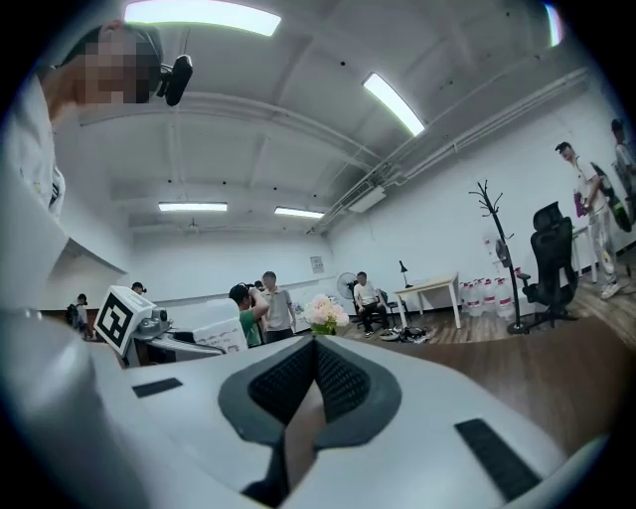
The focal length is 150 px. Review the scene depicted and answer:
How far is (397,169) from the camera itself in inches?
95.37

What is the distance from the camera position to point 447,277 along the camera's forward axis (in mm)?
1852

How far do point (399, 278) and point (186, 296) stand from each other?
456.1 centimetres

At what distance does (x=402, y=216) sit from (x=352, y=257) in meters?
1.750

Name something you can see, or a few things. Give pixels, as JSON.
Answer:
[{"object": "container", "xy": [215, 334]}]

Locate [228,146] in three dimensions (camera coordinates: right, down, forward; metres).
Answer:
(-1.350, -1.691, 1.747)

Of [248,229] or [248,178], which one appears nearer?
[248,178]

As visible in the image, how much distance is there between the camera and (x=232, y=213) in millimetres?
3077

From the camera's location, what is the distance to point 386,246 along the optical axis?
3277 millimetres

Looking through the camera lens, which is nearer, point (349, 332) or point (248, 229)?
point (349, 332)

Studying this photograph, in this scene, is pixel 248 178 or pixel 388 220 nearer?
pixel 248 178

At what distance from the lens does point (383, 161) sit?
212.0cm

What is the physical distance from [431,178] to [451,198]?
1.836ft

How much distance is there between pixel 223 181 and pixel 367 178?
2727 mm

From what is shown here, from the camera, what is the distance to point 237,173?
7.427 ft

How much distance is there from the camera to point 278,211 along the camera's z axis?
9.059 ft

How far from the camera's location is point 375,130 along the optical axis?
2.066m

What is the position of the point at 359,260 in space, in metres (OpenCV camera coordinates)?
(1.102, 0.048, 3.945)
